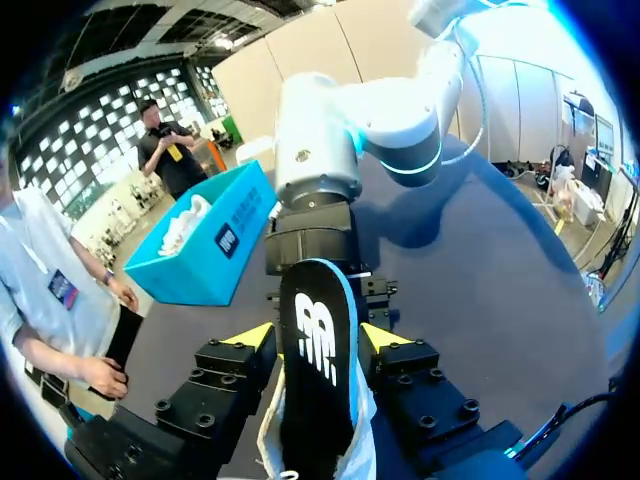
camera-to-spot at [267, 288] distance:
36cm
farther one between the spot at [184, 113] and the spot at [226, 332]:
The spot at [184, 113]
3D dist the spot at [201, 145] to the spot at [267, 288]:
348cm
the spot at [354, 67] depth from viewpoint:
132cm
